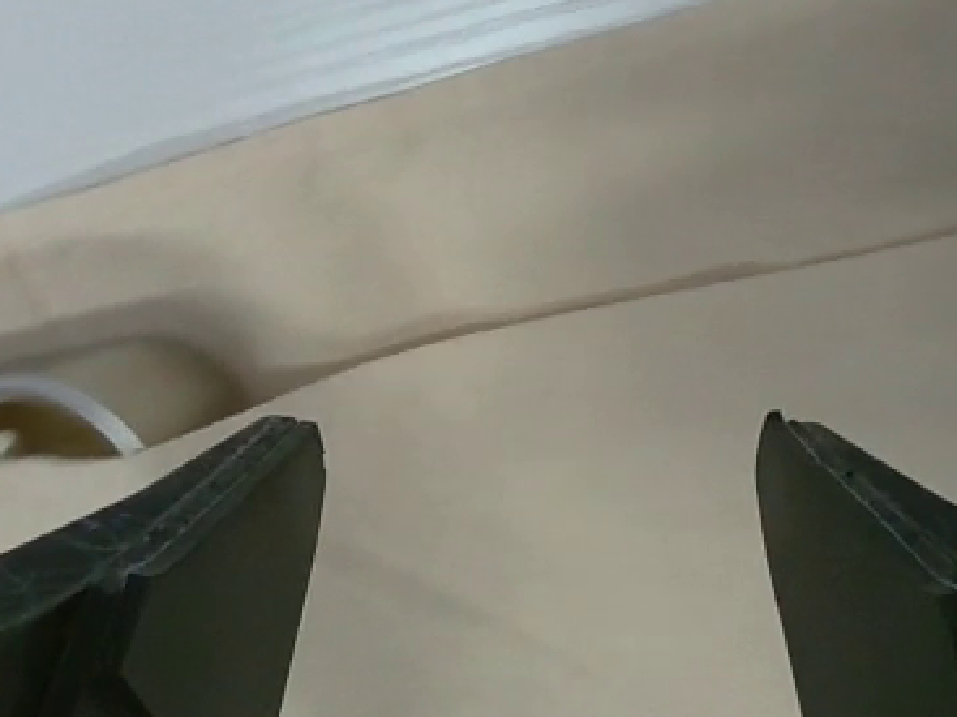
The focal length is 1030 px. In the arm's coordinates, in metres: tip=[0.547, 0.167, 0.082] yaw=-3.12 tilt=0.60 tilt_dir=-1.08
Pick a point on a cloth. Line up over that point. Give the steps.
Cloth: at (754, 332)
Going straight down, the gripper lands at: (621, 285)
Error right in the picture ≈ 0.028 m
Error up in the picture ≈ -0.007 m
Picture right, in the arm's axes = (cos(yaw), sin(yaw)) = (cos(-3.12), sin(-3.12)) = (-1.000, -0.022)
Picture up, in the arm's axes = (-sin(yaw), cos(yaw)) = (0.022, -1.000)
Move = error right × picture right + error up × picture up = 0.028 × (-1.000, -0.022) + (-0.007) × (0.022, -1.000) = (-0.028, 0.006) m
Goal = tip + move = (0.547, 0.167) + (-0.028, 0.006) = (0.519, 0.173) m
Length of the move = √((-0.028)² + 0.006²) = 0.029 m
Lined up before the move (within 0.02 m)? 0.029 ≥ 0.02, so no
